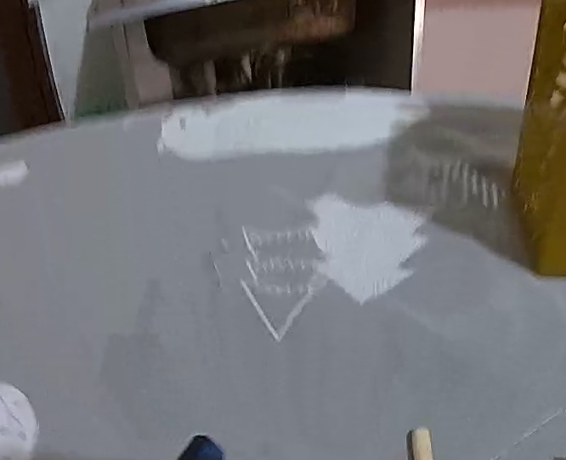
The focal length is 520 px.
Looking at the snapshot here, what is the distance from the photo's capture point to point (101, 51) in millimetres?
1342

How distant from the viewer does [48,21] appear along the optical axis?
124.4 cm

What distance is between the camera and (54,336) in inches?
8.24

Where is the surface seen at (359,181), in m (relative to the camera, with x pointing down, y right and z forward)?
(-0.026, 0.039, 0.273)

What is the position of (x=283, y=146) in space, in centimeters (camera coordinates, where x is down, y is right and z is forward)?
(-4.9, -0.1, 31.0)

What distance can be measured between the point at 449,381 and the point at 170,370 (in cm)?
10.1

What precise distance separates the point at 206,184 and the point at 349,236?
0.09 metres

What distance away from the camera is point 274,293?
0.21 metres

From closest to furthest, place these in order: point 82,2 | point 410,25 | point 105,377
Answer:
point 105,377
point 410,25
point 82,2

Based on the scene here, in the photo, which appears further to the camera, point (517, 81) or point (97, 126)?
point (517, 81)

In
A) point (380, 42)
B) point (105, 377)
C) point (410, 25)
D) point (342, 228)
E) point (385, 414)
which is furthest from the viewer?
point (380, 42)

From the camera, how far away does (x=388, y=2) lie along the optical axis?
3.365 feet

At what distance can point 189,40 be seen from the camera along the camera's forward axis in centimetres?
94.7

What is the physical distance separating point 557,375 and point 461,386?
3.7cm

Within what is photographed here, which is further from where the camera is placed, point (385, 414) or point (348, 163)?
point (348, 163)

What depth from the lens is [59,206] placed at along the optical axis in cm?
29.2

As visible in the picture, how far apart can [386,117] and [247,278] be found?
0.16 m

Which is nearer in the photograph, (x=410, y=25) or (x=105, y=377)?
(x=105, y=377)

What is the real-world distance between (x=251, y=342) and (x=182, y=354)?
0.090 feet

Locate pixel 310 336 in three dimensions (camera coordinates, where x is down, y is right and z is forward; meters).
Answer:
(0.039, 0.010, 0.193)

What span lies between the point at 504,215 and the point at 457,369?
10.2cm

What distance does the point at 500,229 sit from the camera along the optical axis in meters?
0.23

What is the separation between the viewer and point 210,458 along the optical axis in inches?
4.03
